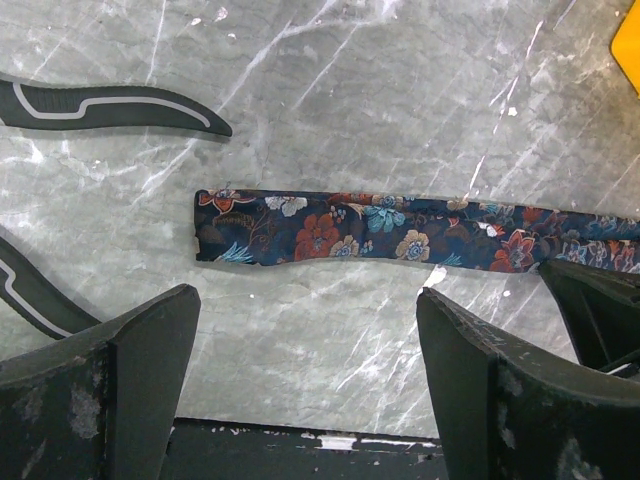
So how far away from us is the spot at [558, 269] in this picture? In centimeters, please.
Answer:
28.6 centimeters.
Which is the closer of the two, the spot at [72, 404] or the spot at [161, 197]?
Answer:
The spot at [72, 404].
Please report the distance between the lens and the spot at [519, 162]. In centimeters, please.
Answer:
31.6 centimeters.
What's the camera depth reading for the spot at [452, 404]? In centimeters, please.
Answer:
10.8 centimeters.
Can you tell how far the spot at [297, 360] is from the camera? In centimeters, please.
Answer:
27.5 centimeters.
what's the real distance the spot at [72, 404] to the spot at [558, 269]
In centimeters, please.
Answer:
29.3 centimeters.
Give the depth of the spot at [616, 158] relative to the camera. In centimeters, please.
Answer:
36.6 centimeters.
